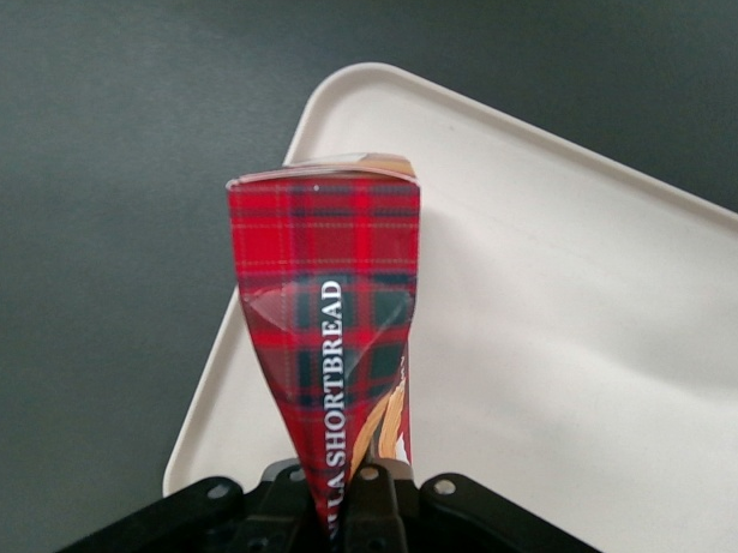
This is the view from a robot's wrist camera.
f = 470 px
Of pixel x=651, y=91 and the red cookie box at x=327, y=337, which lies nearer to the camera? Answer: The red cookie box at x=327, y=337
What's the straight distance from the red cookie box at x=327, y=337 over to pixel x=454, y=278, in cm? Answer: 15.7cm
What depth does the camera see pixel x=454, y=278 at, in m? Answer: 0.246m
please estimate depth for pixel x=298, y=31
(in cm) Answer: 24.1cm
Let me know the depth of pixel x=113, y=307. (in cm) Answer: 24.9cm
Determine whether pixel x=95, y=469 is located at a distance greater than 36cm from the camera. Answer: No
